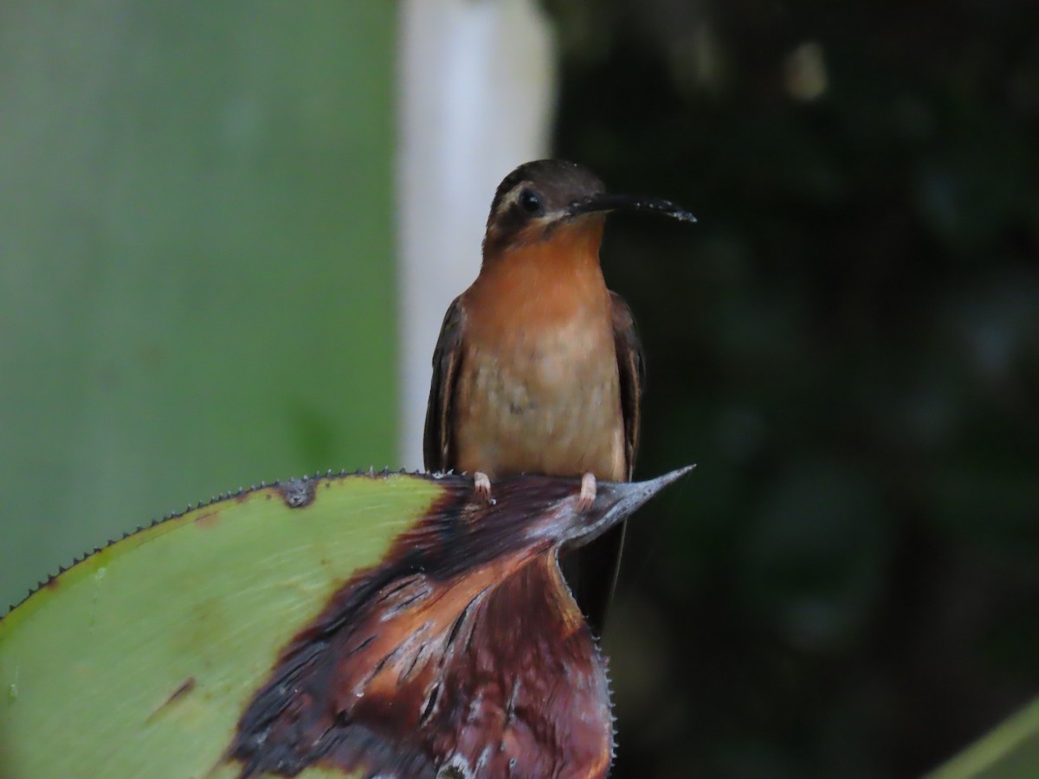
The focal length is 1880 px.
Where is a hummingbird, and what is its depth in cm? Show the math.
Location: (544, 355)
Edges: (544, 160), (597, 629)
Apparent size = √((597 − 544)² + (629 − 160)²) = 472 px
Physical size ≈ 9.0 cm
Distance from the camera = focal length × physical size / apparent size = 1880 × 9.0 / 472 = 35.8 cm
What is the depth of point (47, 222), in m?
0.269
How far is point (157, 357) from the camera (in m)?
0.269
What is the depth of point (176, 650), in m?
0.217
